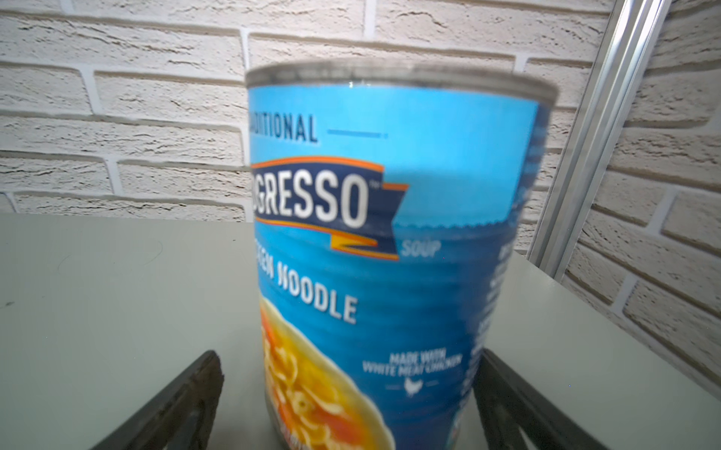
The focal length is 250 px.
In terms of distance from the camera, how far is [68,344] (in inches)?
4.82

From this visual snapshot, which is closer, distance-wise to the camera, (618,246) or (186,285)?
(186,285)

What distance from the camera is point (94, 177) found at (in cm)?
32.9

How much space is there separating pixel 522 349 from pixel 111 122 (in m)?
0.450

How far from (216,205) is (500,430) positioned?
1.180 ft

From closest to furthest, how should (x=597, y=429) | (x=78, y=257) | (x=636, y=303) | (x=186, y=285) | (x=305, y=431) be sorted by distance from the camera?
(x=305, y=431), (x=597, y=429), (x=186, y=285), (x=78, y=257), (x=636, y=303)

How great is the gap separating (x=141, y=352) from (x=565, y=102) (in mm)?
462

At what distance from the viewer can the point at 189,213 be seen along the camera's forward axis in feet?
1.152

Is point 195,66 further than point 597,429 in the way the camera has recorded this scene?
Yes

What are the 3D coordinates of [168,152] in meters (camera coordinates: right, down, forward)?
(-0.223, -0.080, 0.320)

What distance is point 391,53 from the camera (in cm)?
28.9

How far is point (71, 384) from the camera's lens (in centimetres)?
10.5

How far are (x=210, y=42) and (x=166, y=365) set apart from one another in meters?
0.302

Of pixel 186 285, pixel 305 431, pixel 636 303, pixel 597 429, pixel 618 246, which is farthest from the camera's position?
pixel 618 246

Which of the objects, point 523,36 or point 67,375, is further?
point 523,36

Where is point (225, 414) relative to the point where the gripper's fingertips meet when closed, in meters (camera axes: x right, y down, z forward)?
(-0.046, 0.021, 0.005)

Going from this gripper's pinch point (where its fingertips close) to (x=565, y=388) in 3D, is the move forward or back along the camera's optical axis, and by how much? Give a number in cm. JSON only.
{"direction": "forward", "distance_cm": 2.4}

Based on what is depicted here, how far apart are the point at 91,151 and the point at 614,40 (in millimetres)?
625

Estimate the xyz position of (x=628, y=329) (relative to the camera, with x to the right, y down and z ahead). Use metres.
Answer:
(0.312, 0.114, 0.279)

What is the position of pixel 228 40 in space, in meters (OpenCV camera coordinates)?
(-0.128, -0.185, 0.279)

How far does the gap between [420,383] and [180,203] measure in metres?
0.377

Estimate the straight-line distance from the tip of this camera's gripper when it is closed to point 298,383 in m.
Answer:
0.029

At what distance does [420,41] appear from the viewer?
11.25 inches

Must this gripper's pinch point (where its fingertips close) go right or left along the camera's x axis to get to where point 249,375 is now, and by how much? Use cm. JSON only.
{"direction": "left", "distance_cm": 4.2}

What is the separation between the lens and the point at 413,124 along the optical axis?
4.9cm

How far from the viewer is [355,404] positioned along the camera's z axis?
2.52 inches

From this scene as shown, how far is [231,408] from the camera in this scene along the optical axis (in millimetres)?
101
